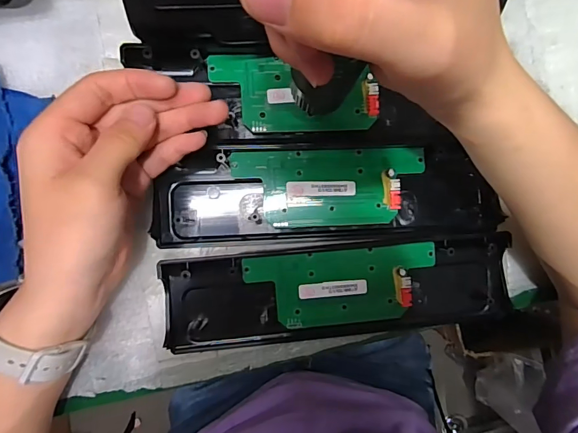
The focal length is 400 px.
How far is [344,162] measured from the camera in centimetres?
28.3

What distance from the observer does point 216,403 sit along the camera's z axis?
44.3 cm

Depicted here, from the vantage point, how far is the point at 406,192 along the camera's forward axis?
288 mm

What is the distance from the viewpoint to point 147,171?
0.823 ft

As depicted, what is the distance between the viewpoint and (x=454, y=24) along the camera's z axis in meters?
0.107

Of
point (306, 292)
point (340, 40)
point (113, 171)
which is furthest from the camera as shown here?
point (306, 292)

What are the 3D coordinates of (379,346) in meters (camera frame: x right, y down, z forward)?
(0.109, 0.155, 0.460)

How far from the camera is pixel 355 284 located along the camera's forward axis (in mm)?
281

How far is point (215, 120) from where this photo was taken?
23.9cm

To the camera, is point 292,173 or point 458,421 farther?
point 458,421

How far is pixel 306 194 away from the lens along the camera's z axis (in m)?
0.280

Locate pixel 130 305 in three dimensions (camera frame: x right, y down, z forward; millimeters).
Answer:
(-110, 63, 285)

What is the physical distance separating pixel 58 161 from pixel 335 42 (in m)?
0.162

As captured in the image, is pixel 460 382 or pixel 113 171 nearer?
pixel 113 171

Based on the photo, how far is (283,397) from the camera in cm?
41.4

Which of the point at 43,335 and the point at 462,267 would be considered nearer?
the point at 43,335

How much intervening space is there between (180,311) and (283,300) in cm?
7.3

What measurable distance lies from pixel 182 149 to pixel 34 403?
0.563ft

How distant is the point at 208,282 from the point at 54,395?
0.375 feet

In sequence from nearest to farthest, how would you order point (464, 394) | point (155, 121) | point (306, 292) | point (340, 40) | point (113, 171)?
point (340, 40)
point (113, 171)
point (155, 121)
point (306, 292)
point (464, 394)

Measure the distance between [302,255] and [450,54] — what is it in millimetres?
189

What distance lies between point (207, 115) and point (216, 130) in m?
0.054

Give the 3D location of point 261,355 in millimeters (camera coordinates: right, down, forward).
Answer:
(-20, 103, 293)
